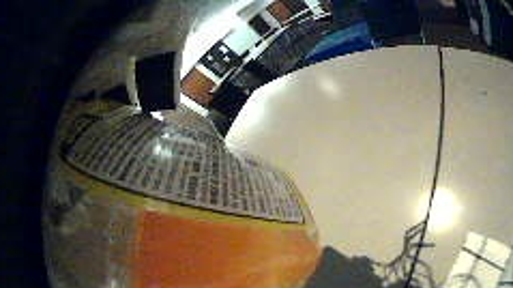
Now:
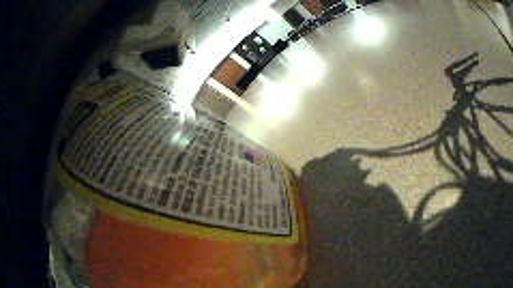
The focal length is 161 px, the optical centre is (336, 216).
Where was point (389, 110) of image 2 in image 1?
[377, 227]
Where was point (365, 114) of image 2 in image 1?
[368, 227]
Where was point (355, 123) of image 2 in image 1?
[365, 230]
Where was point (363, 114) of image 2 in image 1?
[368, 226]
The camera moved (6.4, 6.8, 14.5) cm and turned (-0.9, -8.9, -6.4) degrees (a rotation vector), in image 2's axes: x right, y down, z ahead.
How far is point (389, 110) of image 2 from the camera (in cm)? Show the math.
In image 1: (377, 227)
Lens distortion: too large to triangulate
Depth by eye ≈ 6.3 cm
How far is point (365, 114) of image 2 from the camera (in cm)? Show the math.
In image 1: (368, 227)
Lens distortion: too large to triangulate
Depth by eye ≈ 7.0 cm
